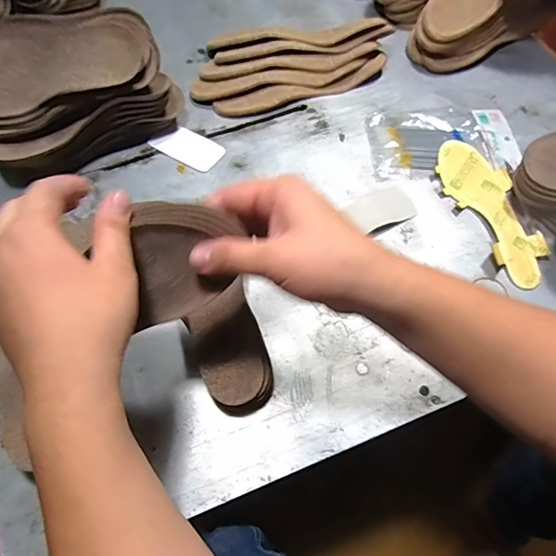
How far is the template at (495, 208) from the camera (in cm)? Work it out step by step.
Edges: (439, 148), (540, 282)
Physical span ~ 21.0 cm
Span in pixels = sqrt((540 - 439)**2 + (282 - 148)**2) = 168 px
Focal length ~ 440 px
Depth = focal length * physical span / span in pixels = 440 * 21.0 / 168 = 55.0 cm
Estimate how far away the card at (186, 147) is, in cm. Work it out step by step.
Edges: (150, 140), (209, 170)
Physical span ~ 9.1 cm
Span in pixels = sqrt((209 - 150)**2 + (170 - 140)**2) = 66 px
Depth = focal length * physical span / span in pixels = 440 * 9.1 / 66 = 60.7 cm
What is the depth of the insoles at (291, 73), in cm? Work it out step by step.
Edges: (190, 87), (385, 55)
Physical span ~ 28.0 cm
Span in pixels = sqrt((385 - 190)**2 + (87 - 55)**2) = 198 px
Depth = focal length * physical span / span in pixels = 440 * 28.0 / 198 = 62.2 cm
